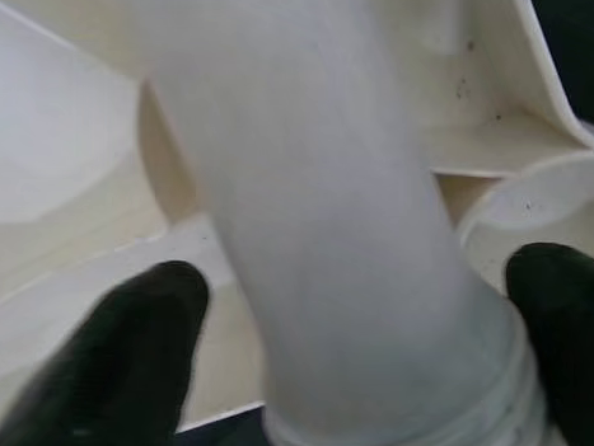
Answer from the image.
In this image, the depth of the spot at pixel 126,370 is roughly 70 mm.
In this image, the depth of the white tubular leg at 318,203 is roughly 74 mm.
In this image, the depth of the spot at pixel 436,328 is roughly 74 mm.
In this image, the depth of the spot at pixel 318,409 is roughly 76 mm.
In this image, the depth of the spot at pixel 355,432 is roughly 74 mm.
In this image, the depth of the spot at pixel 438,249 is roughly 77 mm.
